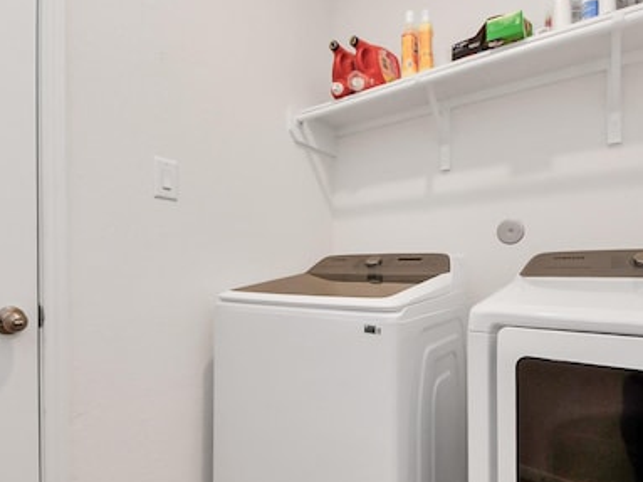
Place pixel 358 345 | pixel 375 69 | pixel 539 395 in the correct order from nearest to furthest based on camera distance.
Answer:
pixel 539 395 → pixel 358 345 → pixel 375 69

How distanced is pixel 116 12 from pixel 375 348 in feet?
4.11

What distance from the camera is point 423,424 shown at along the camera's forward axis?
103cm

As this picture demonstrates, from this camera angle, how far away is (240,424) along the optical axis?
3.90 feet

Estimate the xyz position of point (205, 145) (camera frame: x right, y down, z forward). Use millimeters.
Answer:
(-419, -339, 1474)

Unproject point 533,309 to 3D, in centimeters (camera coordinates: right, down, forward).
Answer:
(41, 14, 74)

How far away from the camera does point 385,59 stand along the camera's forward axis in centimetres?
179

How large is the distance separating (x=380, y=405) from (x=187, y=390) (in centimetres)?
73

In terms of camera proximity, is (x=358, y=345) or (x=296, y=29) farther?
(x=296, y=29)

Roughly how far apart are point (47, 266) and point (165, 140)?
0.54 metres

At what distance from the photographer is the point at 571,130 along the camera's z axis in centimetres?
151

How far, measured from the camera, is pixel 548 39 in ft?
4.32

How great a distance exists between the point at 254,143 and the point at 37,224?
86 cm

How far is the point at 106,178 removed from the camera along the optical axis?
1186 millimetres

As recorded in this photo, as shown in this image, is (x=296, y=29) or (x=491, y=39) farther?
(x=296, y=29)

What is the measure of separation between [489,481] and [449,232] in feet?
3.77

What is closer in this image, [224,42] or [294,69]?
[224,42]

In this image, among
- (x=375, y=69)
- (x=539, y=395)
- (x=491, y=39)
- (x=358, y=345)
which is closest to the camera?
(x=539, y=395)

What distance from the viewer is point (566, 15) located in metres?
1.36

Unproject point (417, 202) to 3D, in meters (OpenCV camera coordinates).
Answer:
(0.45, -0.17, 1.84)

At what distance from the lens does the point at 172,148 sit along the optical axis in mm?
1363

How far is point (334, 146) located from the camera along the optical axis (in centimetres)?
213

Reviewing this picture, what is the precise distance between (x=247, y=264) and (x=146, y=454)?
0.75 meters
